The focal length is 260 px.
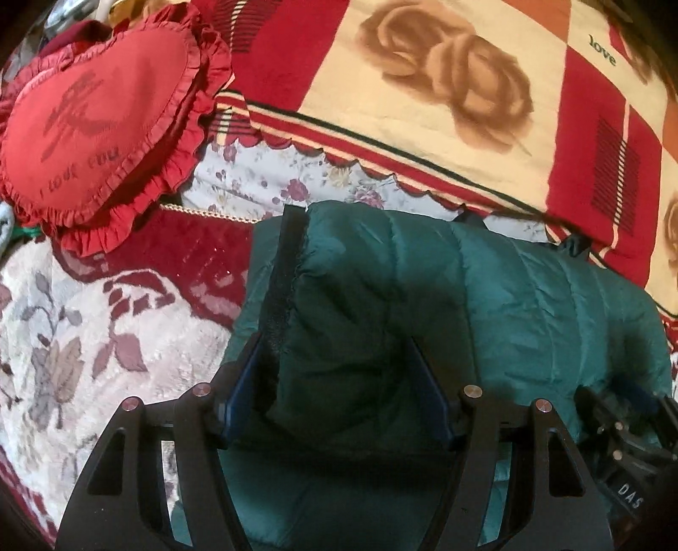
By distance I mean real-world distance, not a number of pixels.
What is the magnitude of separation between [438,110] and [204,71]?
0.294 metres

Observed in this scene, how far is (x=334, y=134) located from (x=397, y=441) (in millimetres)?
250

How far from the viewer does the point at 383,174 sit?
0.777ft

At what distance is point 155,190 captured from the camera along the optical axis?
256 millimetres

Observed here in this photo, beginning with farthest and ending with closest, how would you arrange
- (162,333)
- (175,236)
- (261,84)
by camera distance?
(175,236), (261,84), (162,333)

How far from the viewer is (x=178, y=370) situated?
0.152 m

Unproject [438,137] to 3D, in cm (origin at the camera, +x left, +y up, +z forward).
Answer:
(-9.9, 13.6, 21.3)

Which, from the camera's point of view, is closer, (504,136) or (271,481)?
(271,481)

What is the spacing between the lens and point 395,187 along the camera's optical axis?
24.1 cm

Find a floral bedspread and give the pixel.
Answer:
(85, 339)

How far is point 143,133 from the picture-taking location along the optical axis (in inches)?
8.21

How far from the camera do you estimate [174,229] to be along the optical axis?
267mm

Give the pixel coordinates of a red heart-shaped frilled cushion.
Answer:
(98, 123)

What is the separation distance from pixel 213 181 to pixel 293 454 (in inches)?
11.51

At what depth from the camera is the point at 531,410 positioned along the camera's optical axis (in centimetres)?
5.9

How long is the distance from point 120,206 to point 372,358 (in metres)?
0.338

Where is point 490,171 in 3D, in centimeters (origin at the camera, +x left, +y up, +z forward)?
(-15.1, 10.4, 20.8)

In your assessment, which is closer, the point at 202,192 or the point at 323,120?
the point at 323,120

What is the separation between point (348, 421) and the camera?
0.097 meters

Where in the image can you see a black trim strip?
(282, 288)
